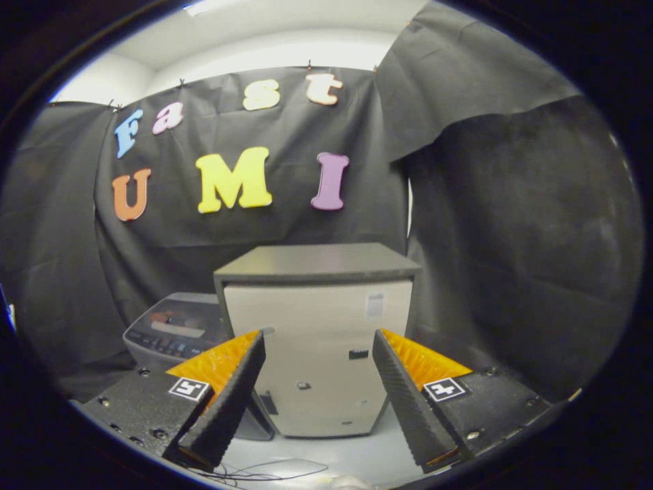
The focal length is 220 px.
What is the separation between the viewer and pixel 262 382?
0.390m

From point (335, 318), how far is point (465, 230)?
0.539m

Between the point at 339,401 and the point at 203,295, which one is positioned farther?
the point at 203,295

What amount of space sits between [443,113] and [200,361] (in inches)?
29.08

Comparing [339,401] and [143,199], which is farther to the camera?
[143,199]

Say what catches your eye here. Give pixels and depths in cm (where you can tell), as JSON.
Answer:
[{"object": "white counter", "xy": [372, 456]}, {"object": "beige box-shaped cabinet", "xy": [317, 354], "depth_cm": 37.9}, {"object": "washing machine", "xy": [174, 333], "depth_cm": 53.7}]

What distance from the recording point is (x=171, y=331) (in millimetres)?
533

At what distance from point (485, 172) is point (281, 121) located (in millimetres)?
881

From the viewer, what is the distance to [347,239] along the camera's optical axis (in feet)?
3.316

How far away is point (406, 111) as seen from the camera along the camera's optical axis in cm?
64.5

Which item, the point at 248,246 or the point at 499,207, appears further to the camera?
the point at 248,246

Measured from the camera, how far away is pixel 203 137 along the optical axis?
82.5 cm

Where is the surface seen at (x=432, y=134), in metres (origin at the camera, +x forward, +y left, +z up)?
(0.541, -0.332, 0.397)

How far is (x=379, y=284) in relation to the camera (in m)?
0.362

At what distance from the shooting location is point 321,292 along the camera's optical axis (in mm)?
357

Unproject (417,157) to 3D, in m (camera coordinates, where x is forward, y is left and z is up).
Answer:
(0.774, -0.372, 0.411)

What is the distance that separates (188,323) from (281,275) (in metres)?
0.542

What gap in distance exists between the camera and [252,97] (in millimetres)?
803
